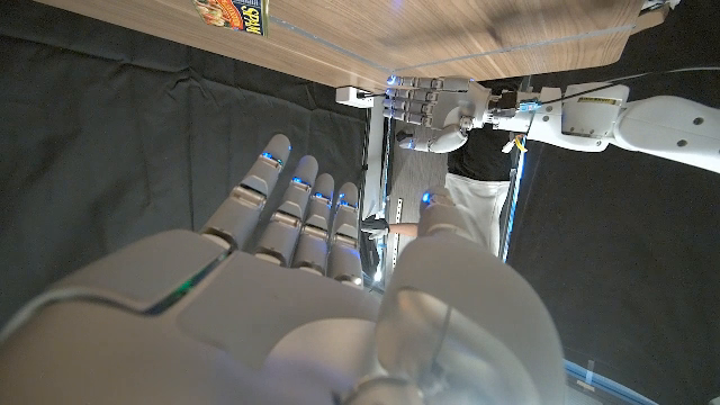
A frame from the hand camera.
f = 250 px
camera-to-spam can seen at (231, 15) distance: 12 inches
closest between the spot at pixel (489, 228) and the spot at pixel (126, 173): the spot at pixel (126, 173)
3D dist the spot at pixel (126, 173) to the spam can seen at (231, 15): 17 inches
